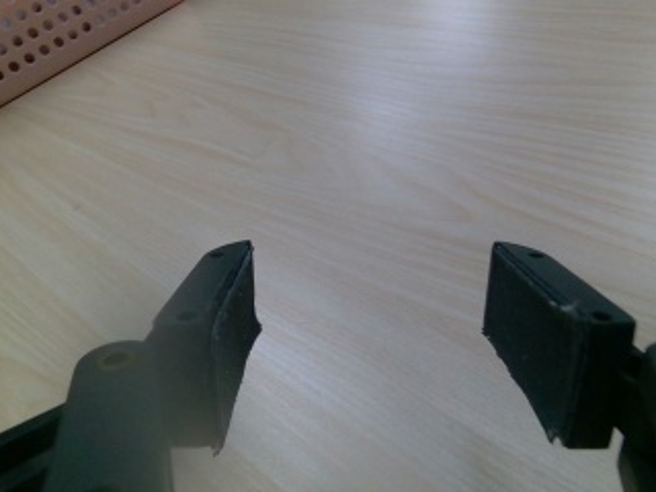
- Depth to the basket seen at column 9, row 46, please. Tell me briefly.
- 0.378m or so.
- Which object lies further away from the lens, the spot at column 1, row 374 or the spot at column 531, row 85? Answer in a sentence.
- I'd go with the spot at column 531, row 85.
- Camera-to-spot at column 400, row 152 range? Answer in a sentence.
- It's 0.238m away.
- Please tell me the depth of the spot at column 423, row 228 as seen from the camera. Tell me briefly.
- 0.199m from the camera.
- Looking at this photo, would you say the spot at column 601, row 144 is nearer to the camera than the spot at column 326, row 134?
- yes
